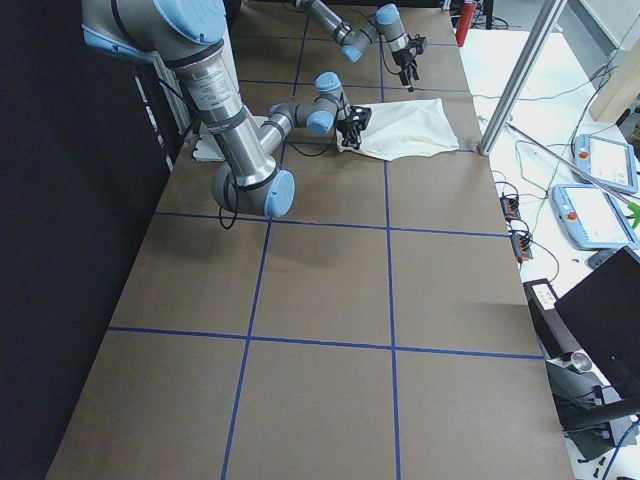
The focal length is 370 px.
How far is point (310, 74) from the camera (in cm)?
174.6
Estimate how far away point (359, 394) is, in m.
0.934
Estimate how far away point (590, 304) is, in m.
0.899
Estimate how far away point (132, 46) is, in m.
0.649
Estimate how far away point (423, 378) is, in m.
0.958
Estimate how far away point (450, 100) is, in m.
1.632
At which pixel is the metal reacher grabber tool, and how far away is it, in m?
(633, 214), 1.329 m
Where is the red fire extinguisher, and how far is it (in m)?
(467, 17), 1.965 m
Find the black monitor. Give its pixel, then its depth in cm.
(604, 308), 86.1 cm
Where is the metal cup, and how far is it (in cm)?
(582, 361), 106.2 cm
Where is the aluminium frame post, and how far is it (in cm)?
(515, 86), 119.4 cm
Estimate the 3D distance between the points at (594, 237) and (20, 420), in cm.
174.1
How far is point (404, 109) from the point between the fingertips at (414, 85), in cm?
10.1
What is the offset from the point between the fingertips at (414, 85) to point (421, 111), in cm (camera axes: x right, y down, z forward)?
3.2, 10.5, 1.1
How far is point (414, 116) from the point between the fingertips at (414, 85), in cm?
13.5
